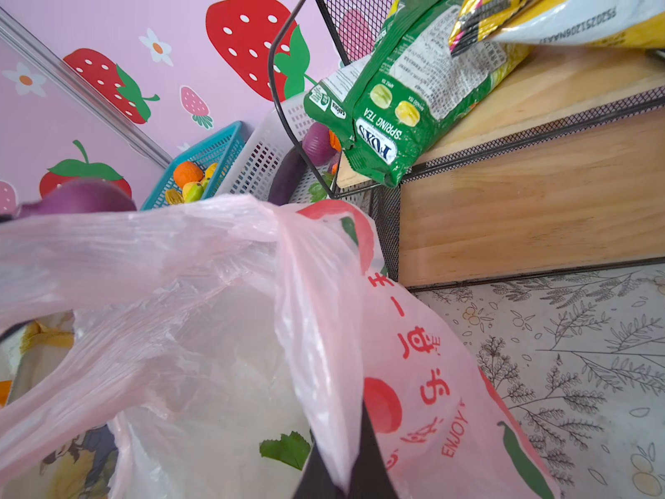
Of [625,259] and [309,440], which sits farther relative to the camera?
[625,259]

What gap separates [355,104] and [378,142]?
0.109 feet

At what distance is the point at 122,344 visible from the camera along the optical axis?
147mm

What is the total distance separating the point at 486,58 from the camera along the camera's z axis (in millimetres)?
161

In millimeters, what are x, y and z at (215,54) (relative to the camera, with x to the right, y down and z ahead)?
(-218, -343, 525)

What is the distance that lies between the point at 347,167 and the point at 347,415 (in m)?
0.18

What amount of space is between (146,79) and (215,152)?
0.620ft

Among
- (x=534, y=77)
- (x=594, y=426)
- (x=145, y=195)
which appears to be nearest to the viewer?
(x=534, y=77)

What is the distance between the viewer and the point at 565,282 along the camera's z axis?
0.801 ft

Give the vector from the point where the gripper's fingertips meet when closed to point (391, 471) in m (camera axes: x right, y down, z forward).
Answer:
(0.019, 0.031, 0.012)

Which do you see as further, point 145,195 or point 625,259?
point 145,195

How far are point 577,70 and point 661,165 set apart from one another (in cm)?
18.3

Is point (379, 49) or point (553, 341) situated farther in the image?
point (553, 341)

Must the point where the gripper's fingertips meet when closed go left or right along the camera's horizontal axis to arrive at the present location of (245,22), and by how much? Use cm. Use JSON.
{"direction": "left", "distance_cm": 14.6}

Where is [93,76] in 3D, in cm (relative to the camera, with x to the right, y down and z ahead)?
(-54.8, -37.4, 66.0)

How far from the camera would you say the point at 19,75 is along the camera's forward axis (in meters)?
0.62

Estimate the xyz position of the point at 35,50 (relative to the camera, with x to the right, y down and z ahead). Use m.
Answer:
(-0.637, -0.403, 0.621)

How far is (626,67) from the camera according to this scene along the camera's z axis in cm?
13.2

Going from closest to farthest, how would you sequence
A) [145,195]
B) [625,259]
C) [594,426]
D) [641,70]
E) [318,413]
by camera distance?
[318,413]
[641,70]
[594,426]
[625,259]
[145,195]

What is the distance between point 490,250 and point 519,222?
0.04 meters

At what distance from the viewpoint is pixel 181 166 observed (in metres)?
0.70

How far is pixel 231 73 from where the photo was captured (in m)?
0.55

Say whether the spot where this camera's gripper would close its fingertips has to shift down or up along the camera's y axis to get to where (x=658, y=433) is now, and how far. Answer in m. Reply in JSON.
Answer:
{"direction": "down", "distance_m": 0.065}

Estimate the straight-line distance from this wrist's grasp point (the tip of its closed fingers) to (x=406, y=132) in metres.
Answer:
0.14

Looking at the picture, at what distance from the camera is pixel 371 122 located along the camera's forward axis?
17.7 centimetres

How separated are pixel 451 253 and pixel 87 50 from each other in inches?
32.41

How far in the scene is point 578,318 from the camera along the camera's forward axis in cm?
22.7
